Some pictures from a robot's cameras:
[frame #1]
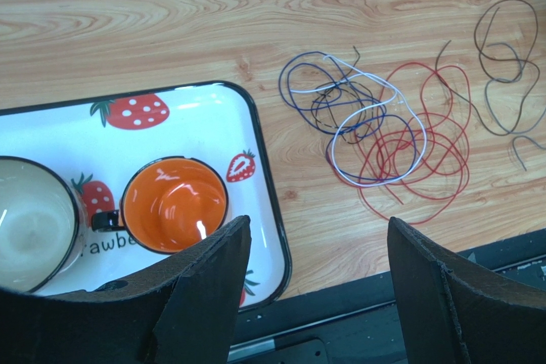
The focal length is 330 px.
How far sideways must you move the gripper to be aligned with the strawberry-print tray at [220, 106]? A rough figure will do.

left by 0.12 metres

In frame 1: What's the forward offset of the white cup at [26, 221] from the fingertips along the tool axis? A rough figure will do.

0.10 metres

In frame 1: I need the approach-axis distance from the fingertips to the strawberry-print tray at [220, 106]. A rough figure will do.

0.24 metres

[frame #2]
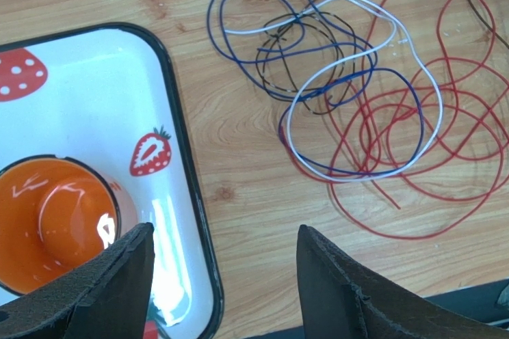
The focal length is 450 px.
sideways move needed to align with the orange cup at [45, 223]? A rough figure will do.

left by 0.14 metres

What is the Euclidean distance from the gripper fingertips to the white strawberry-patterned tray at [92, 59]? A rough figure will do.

0.26 metres

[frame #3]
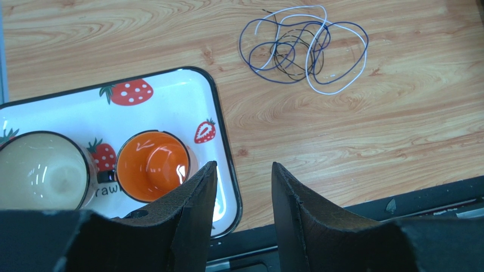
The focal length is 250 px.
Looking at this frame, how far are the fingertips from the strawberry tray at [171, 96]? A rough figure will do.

0.28 metres

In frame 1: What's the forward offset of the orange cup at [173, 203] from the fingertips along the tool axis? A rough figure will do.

0.13 metres

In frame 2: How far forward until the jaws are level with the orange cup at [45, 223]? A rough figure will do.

0.11 metres

